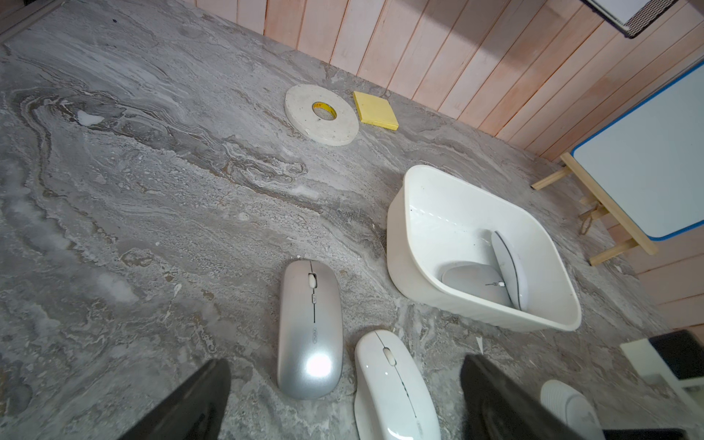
Query: Going 2.6 centimetres along the direction the fingers point: short of the silver mouse located at (309, 370) still? Yes or no?
Result: yes
Query: left or right for the white mouse located at (394, 410)
Result: right
Query: Gripper needs to face the silver mouse located at (309, 370). What's the shift across and up/down?
Result: 2.8 centimetres to the left / 8.9 centimetres down
Query: Estimate the camera's range to the white mouse located at (394, 410).
Result: 18.7 centimetres
